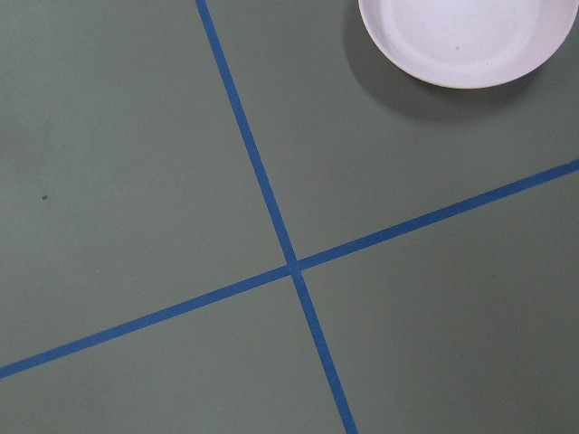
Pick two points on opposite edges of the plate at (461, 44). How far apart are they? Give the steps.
Actual size ≈ 16.7 cm
Edge pixels: (375, 44), (561, 44)
Apparent size = 561 - 375 = 186 px
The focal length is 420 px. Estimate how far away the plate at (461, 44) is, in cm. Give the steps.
Depth = focal length · actual size / apparent size = 420 · 16.7 / 186 = 37.7 cm
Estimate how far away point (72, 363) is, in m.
0.40
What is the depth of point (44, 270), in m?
0.41
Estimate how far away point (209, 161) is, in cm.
41.3
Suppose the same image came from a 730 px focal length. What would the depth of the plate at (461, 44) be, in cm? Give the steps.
Depth = focal length · actual size / apparent size = 730 · 16.7 / 186 = 65.5 cm
